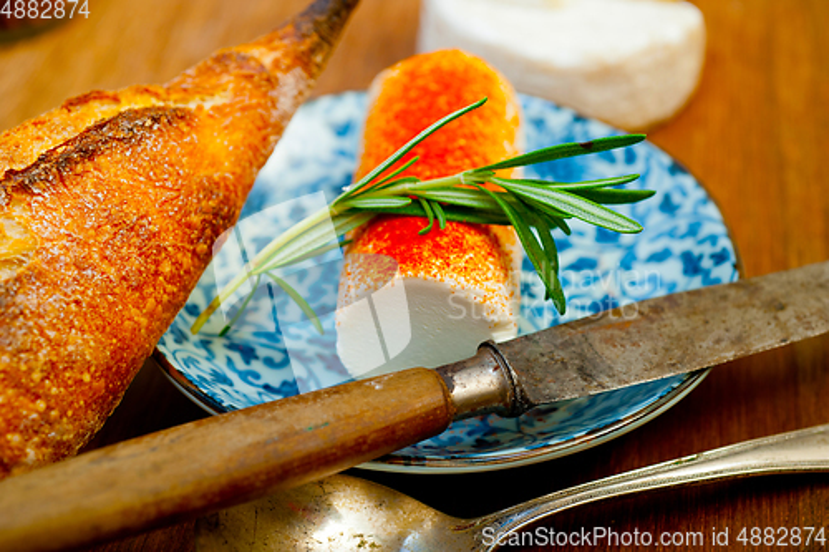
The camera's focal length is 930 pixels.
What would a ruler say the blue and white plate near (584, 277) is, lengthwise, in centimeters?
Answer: 14.9
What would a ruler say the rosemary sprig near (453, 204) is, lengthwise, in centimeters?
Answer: 11.0
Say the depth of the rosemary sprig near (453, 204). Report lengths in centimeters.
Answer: 22.5
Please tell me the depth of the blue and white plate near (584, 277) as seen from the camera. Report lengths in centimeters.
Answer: 25.6
